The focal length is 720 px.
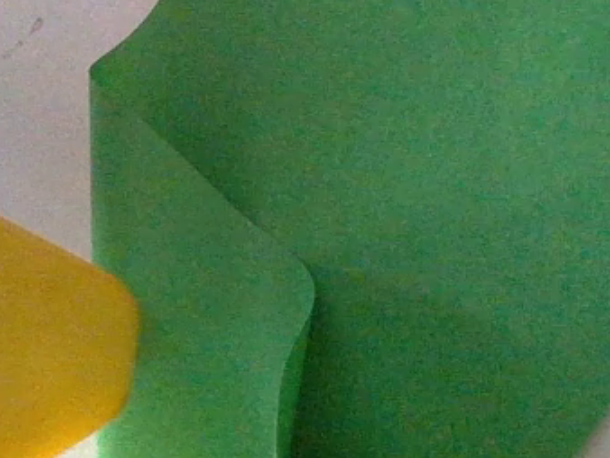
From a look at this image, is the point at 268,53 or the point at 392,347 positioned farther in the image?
the point at 268,53

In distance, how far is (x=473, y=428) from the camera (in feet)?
0.288

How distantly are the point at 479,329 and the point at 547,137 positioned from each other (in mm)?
25

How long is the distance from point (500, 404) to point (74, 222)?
0.083 m

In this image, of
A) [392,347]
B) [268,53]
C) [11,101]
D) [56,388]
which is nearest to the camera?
[56,388]

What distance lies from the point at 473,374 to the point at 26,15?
122 mm

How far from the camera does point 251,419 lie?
101mm

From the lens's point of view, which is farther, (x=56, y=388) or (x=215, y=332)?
(x=215, y=332)

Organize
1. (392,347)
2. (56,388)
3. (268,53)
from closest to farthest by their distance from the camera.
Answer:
(56,388), (392,347), (268,53)

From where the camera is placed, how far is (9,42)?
15.3cm

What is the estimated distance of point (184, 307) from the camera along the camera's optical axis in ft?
0.364

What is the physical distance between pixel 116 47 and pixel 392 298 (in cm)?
7.6

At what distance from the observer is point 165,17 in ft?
0.428

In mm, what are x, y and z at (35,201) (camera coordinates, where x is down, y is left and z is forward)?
(-6, 53, 138)

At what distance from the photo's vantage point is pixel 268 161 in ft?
0.367

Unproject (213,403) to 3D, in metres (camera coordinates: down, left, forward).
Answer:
(0.026, 0.014, 0.104)

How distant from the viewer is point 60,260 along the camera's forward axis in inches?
2.93

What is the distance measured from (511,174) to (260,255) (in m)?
0.037

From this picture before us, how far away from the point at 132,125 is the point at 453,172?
60 mm

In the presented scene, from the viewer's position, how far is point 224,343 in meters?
0.106

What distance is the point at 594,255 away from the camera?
0.085 metres

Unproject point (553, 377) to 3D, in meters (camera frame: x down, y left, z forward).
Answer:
(0.018, -0.029, 0.085)

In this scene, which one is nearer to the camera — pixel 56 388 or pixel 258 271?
pixel 56 388
